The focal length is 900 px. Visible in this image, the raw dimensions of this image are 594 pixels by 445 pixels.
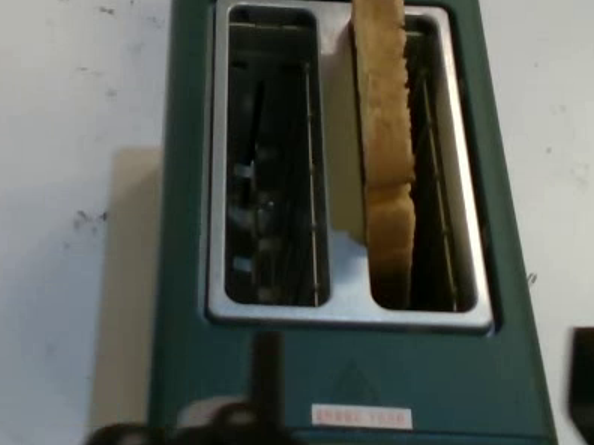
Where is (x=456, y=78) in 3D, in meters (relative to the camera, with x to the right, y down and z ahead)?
(0.061, -0.055, 0.349)

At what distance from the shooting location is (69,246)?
46.0 centimetres

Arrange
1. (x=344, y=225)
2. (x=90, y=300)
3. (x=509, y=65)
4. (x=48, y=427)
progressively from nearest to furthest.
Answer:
(x=344, y=225), (x=48, y=427), (x=90, y=300), (x=509, y=65)

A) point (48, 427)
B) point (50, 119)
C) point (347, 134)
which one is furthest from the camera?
point (50, 119)

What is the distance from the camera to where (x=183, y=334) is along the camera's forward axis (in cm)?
27.6

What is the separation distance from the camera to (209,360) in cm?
27.2

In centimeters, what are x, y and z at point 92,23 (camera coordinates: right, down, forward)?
(-12.2, -11.9, 53.8)

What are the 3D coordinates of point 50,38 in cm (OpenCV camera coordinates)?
(-14.5, -10.9, 52.8)

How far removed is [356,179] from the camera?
0.312 m

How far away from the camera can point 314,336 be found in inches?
10.98

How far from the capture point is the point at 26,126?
494 millimetres

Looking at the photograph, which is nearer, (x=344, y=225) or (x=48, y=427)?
(x=344, y=225)

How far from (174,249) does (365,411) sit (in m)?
0.080

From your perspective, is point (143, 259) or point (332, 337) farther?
point (143, 259)

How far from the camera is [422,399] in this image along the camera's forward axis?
27.3cm

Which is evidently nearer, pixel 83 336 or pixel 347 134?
pixel 347 134

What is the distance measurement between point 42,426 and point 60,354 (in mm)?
35

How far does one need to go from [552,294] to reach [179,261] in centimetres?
25.6

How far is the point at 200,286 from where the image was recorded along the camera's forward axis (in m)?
0.285

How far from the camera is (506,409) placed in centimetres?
27.6

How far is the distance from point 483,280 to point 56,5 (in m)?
0.352

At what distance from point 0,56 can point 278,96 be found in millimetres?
209

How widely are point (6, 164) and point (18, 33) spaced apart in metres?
0.092
